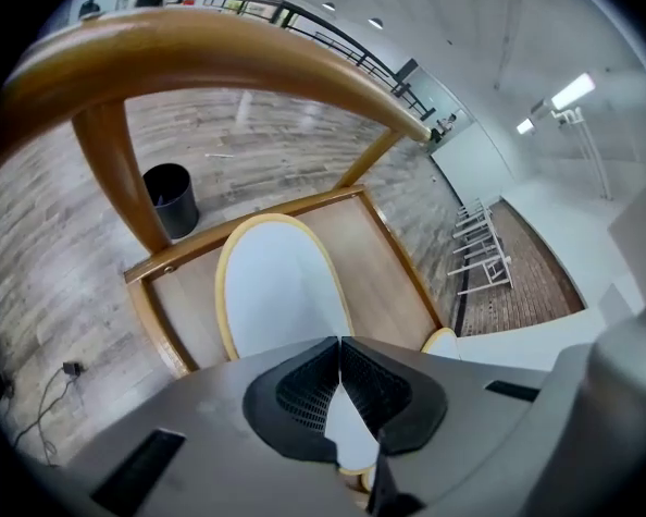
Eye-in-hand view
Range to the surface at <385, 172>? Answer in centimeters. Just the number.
194.5

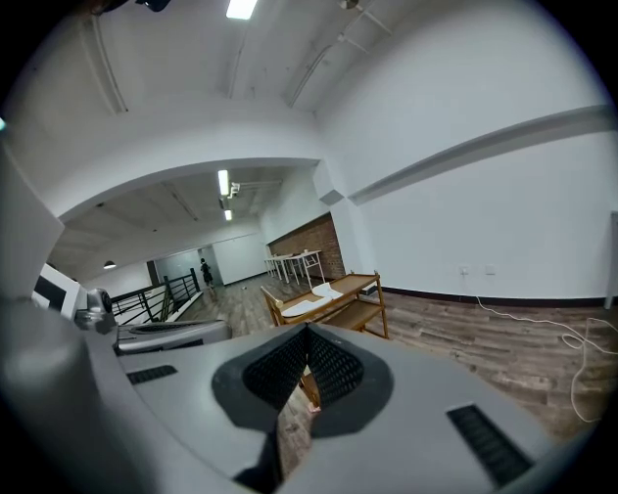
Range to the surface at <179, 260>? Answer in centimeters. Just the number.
446.2

